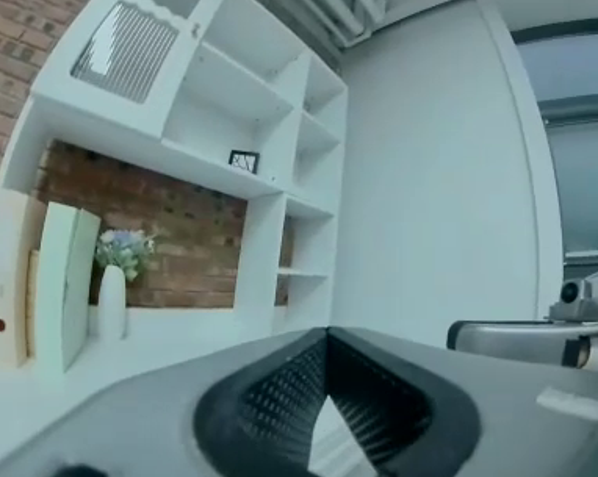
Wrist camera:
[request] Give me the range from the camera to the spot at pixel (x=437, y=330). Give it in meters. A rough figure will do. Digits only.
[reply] 0.88
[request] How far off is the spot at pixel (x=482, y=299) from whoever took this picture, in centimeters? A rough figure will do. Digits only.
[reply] 77
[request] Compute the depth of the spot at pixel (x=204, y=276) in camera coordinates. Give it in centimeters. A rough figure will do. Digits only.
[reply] 87
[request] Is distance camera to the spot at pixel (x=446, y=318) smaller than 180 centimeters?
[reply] Yes.
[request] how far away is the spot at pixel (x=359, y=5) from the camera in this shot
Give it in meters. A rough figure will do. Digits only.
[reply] 1.16
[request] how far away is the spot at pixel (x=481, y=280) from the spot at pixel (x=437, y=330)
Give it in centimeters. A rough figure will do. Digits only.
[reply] 28
